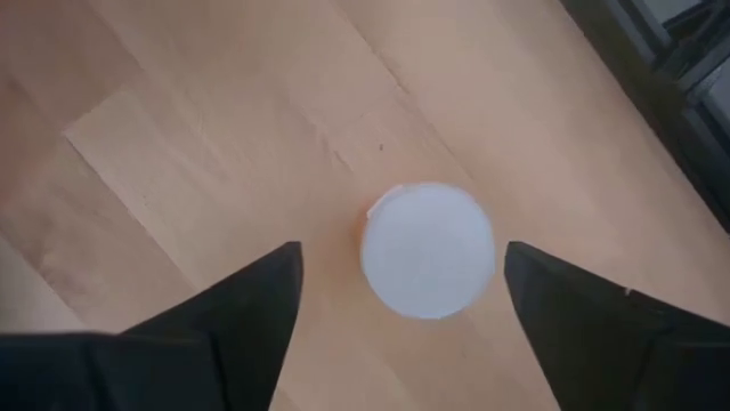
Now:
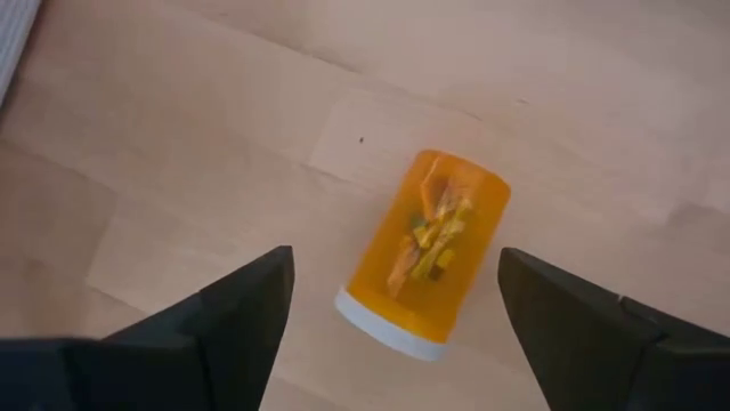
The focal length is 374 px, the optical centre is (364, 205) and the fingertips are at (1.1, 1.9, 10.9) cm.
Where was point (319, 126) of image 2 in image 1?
[354, 117]
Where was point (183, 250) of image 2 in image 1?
[174, 152]
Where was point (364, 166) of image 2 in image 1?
[374, 169]
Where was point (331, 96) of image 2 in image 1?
[376, 98]
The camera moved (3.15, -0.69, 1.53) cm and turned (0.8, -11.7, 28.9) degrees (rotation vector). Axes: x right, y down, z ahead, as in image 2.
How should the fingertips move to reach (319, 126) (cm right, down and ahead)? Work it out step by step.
In image 1: (354, 117)
Lens distortion: small
Corrected for the turn = (354, 117) rotated by (-0.8, 11.7, -28.9) degrees = (387, 119)
Disparity in x = 387 − 319 = 68 px
Pixels from centre = 387 − 364 = 23 px
Depth = (focal length × move right − pixels from centre × move ahead) ÷ disparity = (374 × 3.15 − 23 × 1.53) ÷ 68 = (1178.1 − 35.19) ÷ 68 = 1142.91 ÷ 68 = 16.8 cm
Right of the camera = (x − centre x) × depth ÷ focal length = (319 − 364) × 16.8 ÷ 374 = -2.0 cm
Down from the camera = (y − centre y) × depth ÷ focal length = (126 − 205) × 16.8 ÷ 374 = -3.5 cm
Offset = (right, down, depth) − fingertips = (-2.0, -3.5, 16.8) − (1.1, 1.9, 10.9) = (-3.1, -5.4, 5.9) cm
Between the fingers? no
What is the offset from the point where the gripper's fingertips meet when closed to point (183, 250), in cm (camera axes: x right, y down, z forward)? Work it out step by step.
In image 1: (174, 152)
Lens distortion: small
Corrected for the turn = (174, 152) rotated by (-0.8, 11.7, -28.9) degrees = (259, 234)
Disparity in x = 259 − 183 = 76 px
Pixels from centre = 259 − 364 = -105 px
Depth = (focal length × move right − pixels from centre × move ahead) ÷ disparity = (374 × 3.15 − (-105) × 1.53) ÷ 76 = (1178.1 − (-160.65)) ÷ 76 = 1338.75 ÷ 76 = 17.6 cm
Right of the camera = (x − centre x) × depth ÷ focal length = (183 − 364) × 17.6 ÷ 374 = -8.5 cm
Down from the camera = (y − centre y) × depth ÷ focal length = (250 − 205) × 17.6 ÷ 374 = 2.1 cm
Offset = (right, down, depth) − fingertips = (-8.5, 2.1, 17.6) − (1.1, 1.9, 10.9) = (-9.6, 0.2, 6.7) cm
Between the fingers? no
